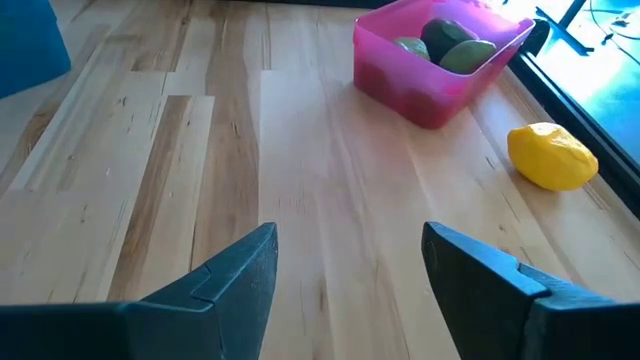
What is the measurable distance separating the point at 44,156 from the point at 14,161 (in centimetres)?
1.9

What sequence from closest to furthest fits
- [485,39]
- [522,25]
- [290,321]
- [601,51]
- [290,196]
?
[290,321] → [290,196] → [522,25] → [485,39] → [601,51]

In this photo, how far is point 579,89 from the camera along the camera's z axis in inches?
83.85

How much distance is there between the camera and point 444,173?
0.286m

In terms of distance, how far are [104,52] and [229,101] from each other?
0.522 feet

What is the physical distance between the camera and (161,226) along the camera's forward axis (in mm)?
223

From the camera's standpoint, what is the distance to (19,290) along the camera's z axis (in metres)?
0.187

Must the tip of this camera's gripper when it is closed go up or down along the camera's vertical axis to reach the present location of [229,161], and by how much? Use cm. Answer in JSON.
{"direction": "up", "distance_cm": 3.5}

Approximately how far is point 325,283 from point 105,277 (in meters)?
0.136

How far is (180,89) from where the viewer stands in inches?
12.57

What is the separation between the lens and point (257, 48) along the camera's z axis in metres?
0.383

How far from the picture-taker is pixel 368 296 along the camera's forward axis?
0.684 ft

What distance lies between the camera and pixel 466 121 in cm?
33.7

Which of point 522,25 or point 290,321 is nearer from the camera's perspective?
point 290,321

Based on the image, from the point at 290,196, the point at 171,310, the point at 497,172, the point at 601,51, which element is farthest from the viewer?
the point at 601,51

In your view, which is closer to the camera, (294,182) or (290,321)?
(290,321)

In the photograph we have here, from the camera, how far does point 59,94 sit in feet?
0.970

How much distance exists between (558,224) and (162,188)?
1.032ft

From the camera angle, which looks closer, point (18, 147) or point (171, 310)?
point (171, 310)

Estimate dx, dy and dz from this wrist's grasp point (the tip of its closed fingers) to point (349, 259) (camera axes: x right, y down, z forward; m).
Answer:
(0.006, 0.035, 0.115)

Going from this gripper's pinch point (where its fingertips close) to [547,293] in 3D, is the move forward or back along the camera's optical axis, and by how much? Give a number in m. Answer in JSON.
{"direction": "back", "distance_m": 0.048}

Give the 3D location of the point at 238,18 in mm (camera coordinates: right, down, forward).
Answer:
(-115, -214, 426)

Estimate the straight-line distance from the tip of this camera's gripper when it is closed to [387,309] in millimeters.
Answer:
117

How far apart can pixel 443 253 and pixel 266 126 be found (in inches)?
9.33

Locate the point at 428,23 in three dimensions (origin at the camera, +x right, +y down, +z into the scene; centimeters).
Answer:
(12.1, -18.6, 38.2)

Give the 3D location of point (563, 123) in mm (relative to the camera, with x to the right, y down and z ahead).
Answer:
(255, -62, 346)

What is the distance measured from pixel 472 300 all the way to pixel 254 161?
21.9 cm
